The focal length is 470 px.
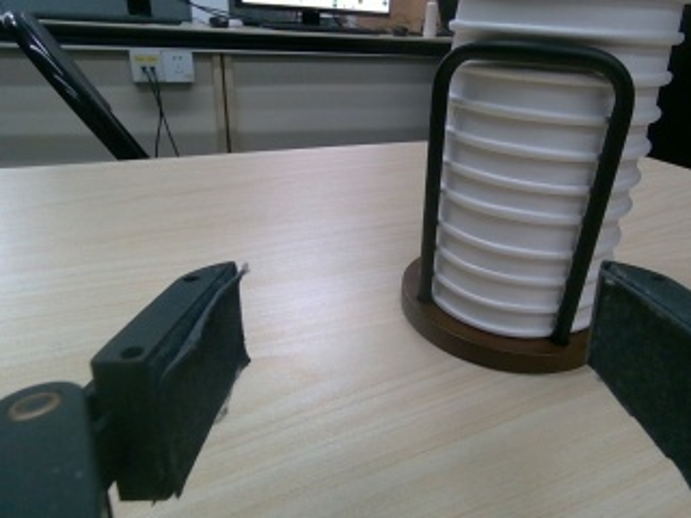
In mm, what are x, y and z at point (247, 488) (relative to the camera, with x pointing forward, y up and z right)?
(150, -73, -31)

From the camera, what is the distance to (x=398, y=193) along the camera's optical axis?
0.409 m

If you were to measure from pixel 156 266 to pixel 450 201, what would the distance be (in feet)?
0.577

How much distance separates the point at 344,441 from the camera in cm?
16.7

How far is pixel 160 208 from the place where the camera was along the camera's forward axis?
0.359m

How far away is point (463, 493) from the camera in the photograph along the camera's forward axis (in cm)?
14.9

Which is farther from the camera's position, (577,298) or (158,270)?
(158,270)

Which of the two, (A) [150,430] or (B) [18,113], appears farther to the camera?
(B) [18,113]

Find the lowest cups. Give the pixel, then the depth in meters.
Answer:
(525, 182), 0.172 meters

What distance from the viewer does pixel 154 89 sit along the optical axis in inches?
56.07

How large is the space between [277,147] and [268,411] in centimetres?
157.2

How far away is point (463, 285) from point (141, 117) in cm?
148.3

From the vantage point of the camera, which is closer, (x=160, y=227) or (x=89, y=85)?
(x=160, y=227)

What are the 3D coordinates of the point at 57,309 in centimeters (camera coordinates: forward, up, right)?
(23.7, -2.5, -14.2)

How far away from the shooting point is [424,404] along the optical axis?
0.601 ft

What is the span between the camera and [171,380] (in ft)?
0.223

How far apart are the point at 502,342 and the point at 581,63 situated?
0.371ft

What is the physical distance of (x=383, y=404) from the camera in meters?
0.183
